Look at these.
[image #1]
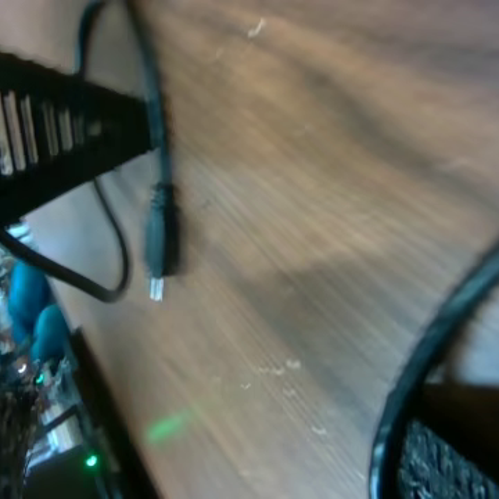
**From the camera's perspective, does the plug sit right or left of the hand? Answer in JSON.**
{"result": "left"}

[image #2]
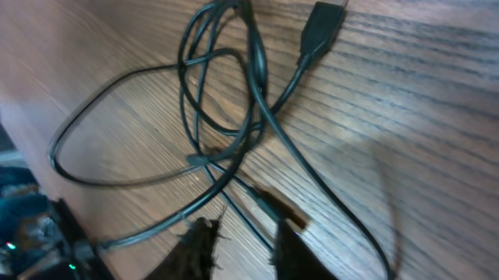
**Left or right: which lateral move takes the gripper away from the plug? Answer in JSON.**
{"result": "left"}

